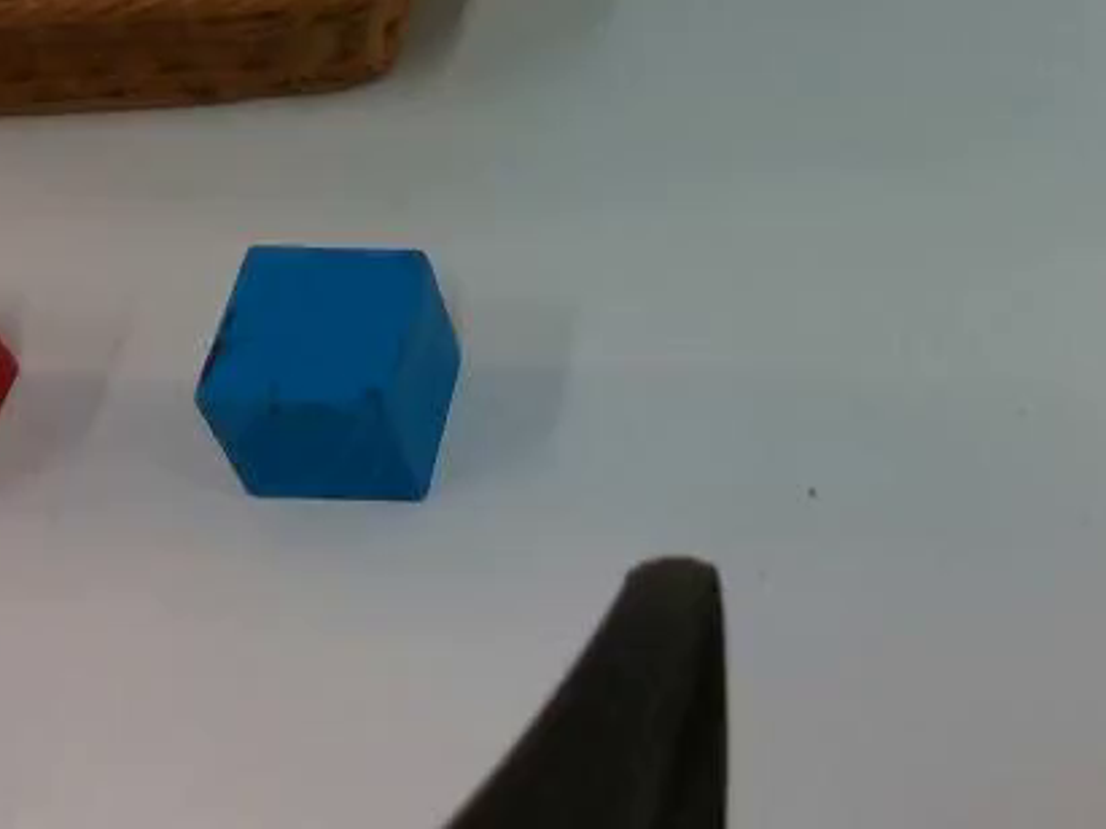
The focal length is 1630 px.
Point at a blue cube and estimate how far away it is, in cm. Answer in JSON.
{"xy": [332, 364], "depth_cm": 41.5}
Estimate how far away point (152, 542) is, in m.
0.44
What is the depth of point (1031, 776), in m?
0.39
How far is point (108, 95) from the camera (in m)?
0.54
